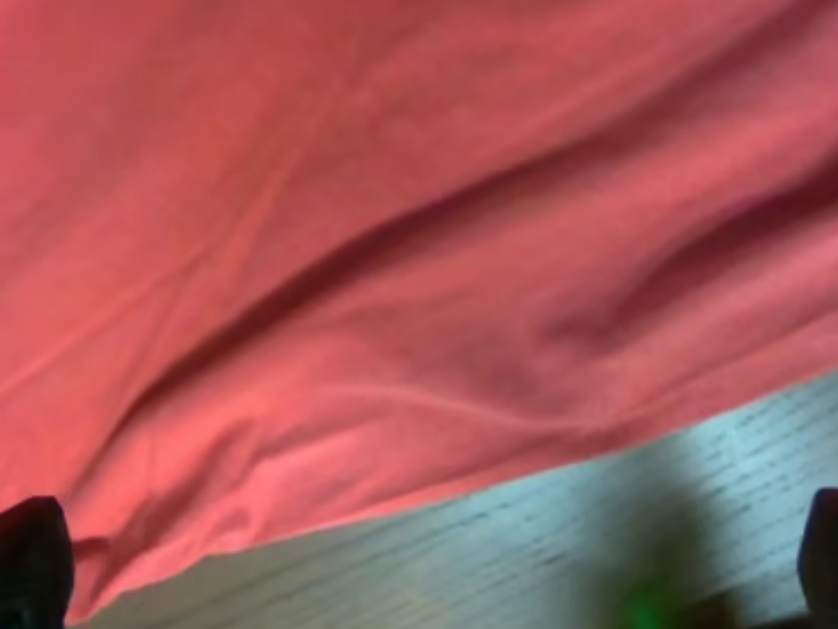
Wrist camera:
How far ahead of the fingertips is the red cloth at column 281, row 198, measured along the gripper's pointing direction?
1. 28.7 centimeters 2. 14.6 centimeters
2. 14.6 centimeters
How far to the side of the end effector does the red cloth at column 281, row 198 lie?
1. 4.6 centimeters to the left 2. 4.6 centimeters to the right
1. 4.6 centimeters to the left
